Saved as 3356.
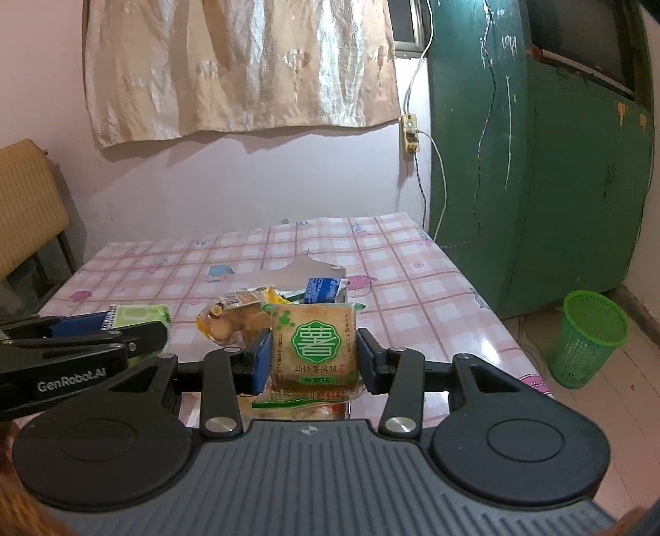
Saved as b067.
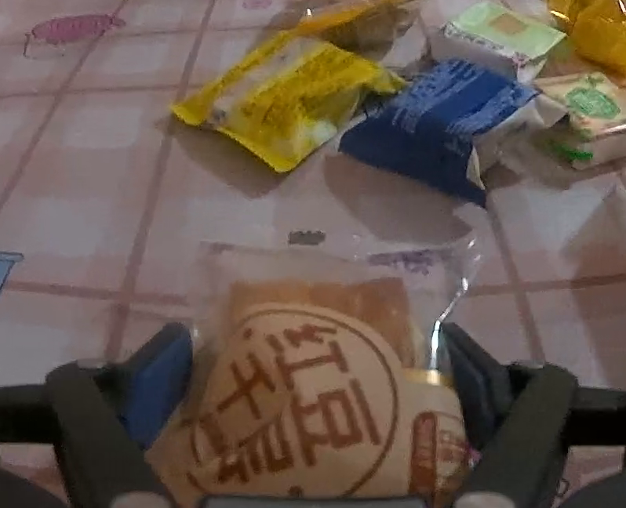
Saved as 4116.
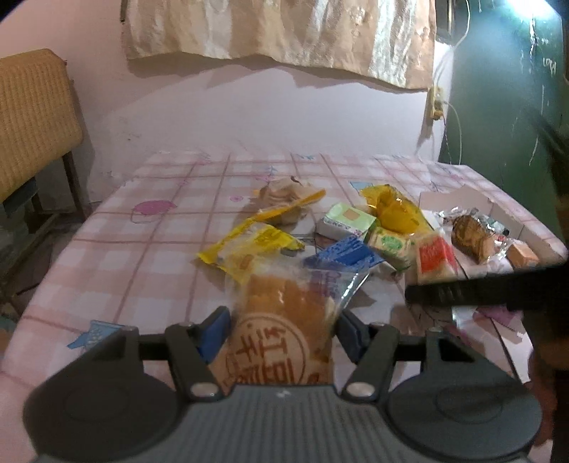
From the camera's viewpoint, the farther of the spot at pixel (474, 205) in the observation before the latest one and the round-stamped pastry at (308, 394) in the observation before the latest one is the spot at pixel (474, 205) in the observation before the latest one.
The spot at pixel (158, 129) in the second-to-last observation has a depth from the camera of 246 mm.
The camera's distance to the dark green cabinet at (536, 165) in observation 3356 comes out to 572 mm.
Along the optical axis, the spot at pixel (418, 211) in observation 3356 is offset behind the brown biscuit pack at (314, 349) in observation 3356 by 1152 mm.
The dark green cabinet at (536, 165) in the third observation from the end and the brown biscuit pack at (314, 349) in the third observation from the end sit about 752 mm from each other.
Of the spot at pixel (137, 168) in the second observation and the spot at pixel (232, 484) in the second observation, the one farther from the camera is the spot at pixel (137, 168) in the second observation.
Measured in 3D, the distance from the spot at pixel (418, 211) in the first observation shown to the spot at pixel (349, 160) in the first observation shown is 381 mm.
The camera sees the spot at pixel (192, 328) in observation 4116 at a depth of 99 mm.
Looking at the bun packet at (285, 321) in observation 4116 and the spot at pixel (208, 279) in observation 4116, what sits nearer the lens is the bun packet at (285, 321) in observation 4116.
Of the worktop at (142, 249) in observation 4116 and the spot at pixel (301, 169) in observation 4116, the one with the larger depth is the spot at pixel (301, 169) in observation 4116.
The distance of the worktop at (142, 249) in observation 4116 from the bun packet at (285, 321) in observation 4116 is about 219 mm.
